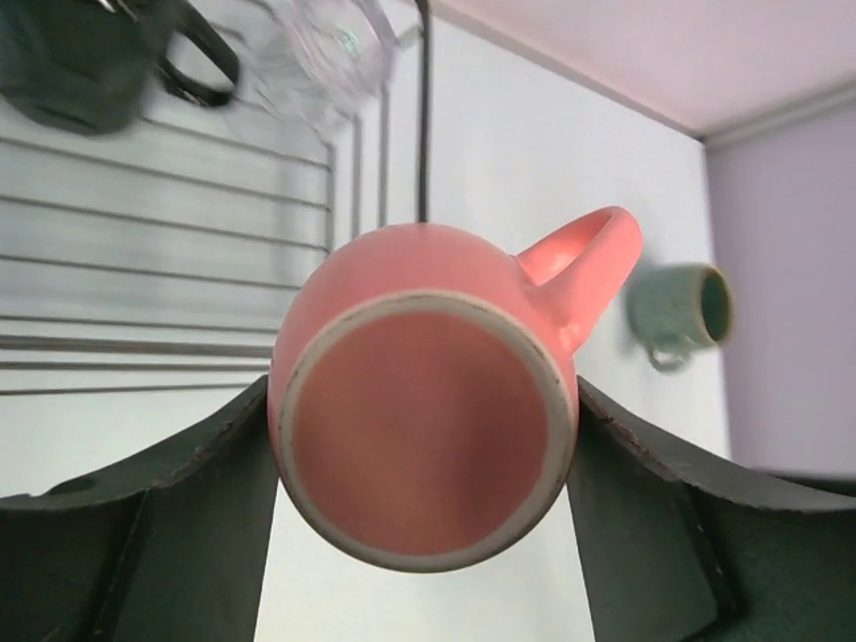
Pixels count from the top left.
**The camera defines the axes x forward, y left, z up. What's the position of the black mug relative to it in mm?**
(235, 161, 120)

